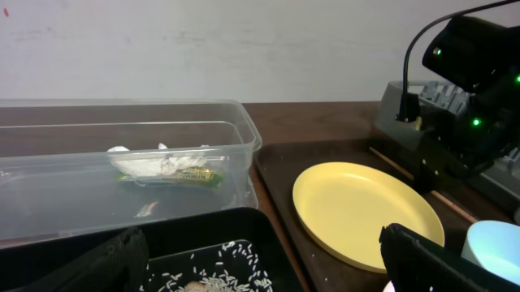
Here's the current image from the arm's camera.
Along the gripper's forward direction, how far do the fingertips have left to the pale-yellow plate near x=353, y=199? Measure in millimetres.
228 millimetres.
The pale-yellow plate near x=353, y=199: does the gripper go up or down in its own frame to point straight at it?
Down.
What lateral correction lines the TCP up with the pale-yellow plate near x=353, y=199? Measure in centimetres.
Right by 12.7 centimetres.
